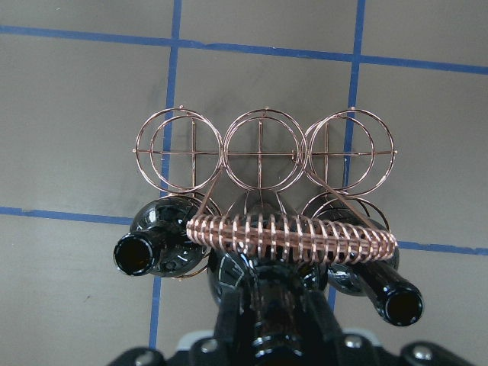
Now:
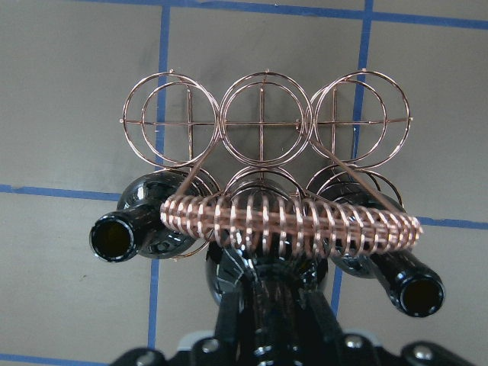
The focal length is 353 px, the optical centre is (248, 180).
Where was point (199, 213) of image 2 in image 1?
[220, 229]
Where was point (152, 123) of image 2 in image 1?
[158, 152]
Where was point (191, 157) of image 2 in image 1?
[195, 183]
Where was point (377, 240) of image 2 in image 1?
[360, 252]
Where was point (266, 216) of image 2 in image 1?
[273, 230]
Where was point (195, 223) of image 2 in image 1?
[215, 237]
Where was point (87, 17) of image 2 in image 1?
[102, 55]
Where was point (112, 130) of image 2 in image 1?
[120, 159]
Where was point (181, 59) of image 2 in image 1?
[187, 95]
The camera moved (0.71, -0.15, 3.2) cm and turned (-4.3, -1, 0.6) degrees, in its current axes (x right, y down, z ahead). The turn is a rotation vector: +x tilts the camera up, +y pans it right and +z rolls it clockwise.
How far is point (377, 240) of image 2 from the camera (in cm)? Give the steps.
Match in image 1: (360, 252)
Lens distortion: small
Without the rotation = (360, 252) rotated by (4.3, 1, -0.6) degrees = (366, 224)
Disparity in y = 224 − 240 = -16 px
Pixels from centre = 224 − 180 = 44 px
Depth = (focal length × move down − pixels from centre × move ahead) ÷ disparity = (353 × (-0.15) − 44 × 3.2) ÷ (-16) = (-52.95 − 140.8) ÷ (-16) = -193.75 ÷ (-16) = 12.1 cm
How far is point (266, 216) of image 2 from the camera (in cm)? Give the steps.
Match in image 1: (273, 230)
Lens distortion: small
Without the rotation = (273, 230) rotated by (4.3, 1, -0.6) degrees = (279, 203)
Disparity in x = 279 − 266 = 13 px
Pixels from centre = 279 − 248 = 31 px
Depth = (focal length × move right − pixels from centre × move ahead) ÷ disparity = (353 × 0.71 − 31 × 3.2) ÷ 13 = (250.63 − 99.2) ÷ 13 = 151.43 ÷ 13 = 11.6 cm
